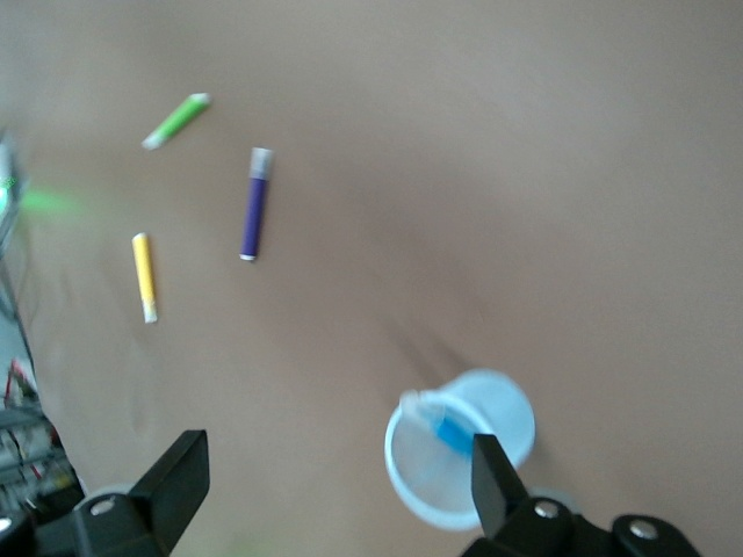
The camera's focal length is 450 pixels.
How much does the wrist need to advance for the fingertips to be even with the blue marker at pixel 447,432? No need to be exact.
about 15 cm
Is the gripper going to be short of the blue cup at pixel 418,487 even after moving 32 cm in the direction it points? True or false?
false
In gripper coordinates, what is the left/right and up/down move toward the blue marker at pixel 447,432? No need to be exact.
right by 7 cm; down by 7 cm
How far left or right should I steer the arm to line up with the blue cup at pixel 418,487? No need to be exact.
right by 5 cm
